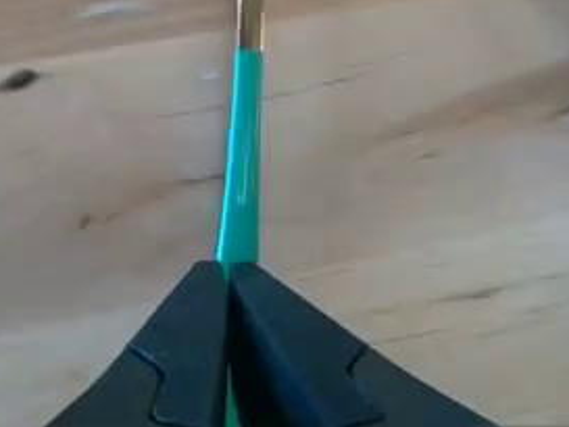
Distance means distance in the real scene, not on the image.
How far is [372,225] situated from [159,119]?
4.3 cm

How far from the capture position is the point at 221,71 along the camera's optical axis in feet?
0.383

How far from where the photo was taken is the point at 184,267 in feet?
0.381

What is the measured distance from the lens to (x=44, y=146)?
0.109 m

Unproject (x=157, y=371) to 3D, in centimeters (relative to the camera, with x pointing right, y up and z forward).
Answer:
(-1.3, -1.6, 6.8)

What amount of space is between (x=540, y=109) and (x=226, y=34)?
0.061 m

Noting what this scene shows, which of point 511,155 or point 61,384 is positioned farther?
point 511,155

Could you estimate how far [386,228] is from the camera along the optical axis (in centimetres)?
12.6

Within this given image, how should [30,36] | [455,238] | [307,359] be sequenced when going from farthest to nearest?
[455,238] > [30,36] > [307,359]

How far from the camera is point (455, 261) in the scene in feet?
0.427

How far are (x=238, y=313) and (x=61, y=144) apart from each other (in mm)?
45

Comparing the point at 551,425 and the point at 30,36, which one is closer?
the point at 30,36

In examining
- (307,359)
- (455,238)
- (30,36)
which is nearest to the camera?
(307,359)

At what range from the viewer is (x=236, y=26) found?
0.384 ft

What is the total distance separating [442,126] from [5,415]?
0.092 m

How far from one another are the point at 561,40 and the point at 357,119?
0.142 ft

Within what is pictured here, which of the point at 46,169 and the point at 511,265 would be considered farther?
the point at 511,265

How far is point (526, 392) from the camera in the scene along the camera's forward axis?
135mm

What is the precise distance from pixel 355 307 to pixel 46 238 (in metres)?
0.056

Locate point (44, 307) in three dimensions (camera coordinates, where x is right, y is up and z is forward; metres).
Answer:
(-0.040, -0.016, 0.109)

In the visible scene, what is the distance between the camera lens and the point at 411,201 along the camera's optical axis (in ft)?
0.418

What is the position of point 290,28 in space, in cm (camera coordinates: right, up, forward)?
(0.1, 3.3, 12.0)

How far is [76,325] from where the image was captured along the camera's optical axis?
111 mm
